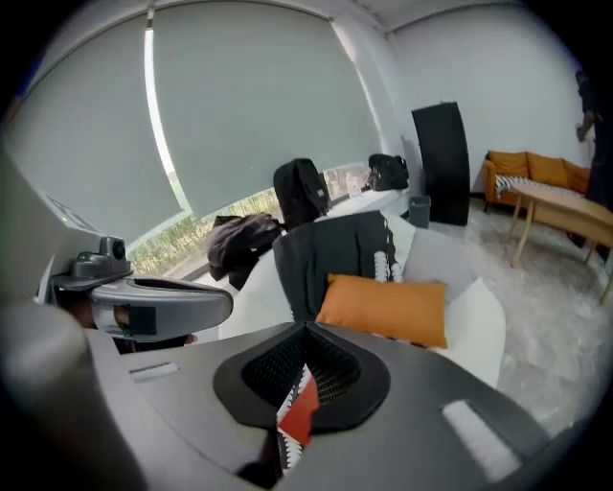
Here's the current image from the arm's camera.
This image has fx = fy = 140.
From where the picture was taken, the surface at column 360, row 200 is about 1.057 meters away.
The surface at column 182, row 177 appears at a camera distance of 0.532 meters.
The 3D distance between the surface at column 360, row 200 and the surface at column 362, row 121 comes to 0.800 meters.
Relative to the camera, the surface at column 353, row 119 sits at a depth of 0.970 meters.
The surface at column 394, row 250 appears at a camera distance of 0.474 meters.
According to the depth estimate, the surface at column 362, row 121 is 1.027 meters from the camera.
